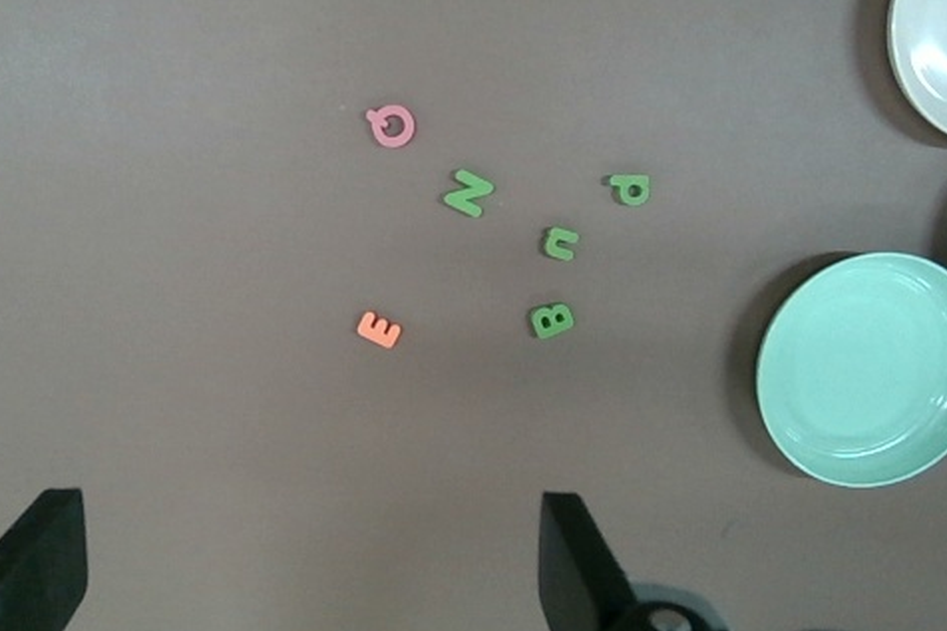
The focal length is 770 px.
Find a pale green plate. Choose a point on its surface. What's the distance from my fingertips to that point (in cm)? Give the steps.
Where the fingertips would meet: pixel (312, 535), depth ≈ 16.4 cm
Pale green plate: pixel (874, 365), depth ≈ 65.0 cm
Forward = object depth - fingertip depth = 65.0 - 16.4 = 48.6 cm
Right of the fingertips ≈ 44.7 cm
Down from the fingertips ≈ 4.1 cm
Total distance = √(forward² + right² + down²) = √(48.6² + 44.7² + 4.1²) = 66.2 cm
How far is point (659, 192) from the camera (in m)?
0.63
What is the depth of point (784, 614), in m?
0.68
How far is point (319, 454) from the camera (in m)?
0.64
